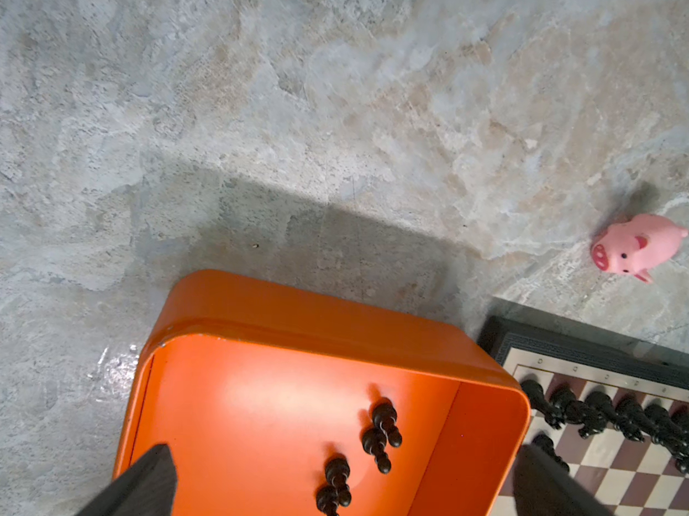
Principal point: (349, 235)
Give the coordinates of the small black pawn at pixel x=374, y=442 relative to where the fingertips meet when the gripper is closed, in centimetres, camera axes x forward, y left, z up.

(13.3, -1.9, -5.9)

